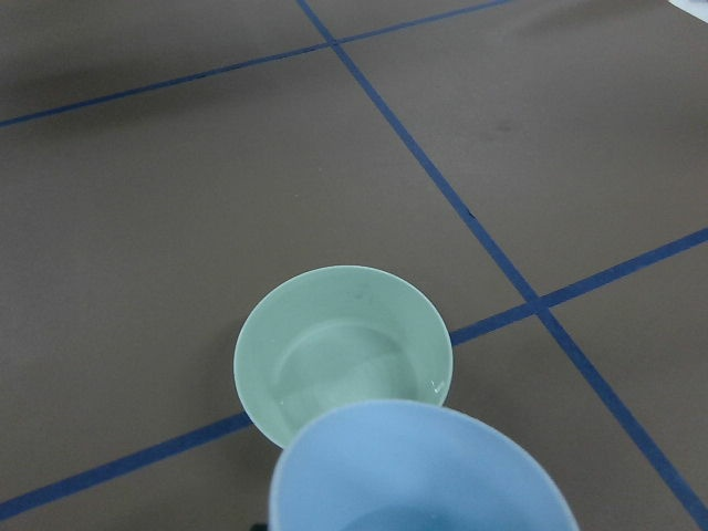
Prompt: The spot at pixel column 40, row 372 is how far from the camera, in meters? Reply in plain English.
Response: The depth is 0.327 m.

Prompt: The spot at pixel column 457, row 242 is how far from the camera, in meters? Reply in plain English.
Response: The depth is 0.383 m.

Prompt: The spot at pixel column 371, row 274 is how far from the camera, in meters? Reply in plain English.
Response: The depth is 0.311 m.

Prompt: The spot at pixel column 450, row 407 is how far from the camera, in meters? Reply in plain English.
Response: The depth is 0.303 m.

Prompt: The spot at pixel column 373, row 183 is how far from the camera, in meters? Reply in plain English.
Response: The depth is 0.427 m.

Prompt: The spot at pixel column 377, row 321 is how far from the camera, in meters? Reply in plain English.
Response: The depth is 0.324 m.

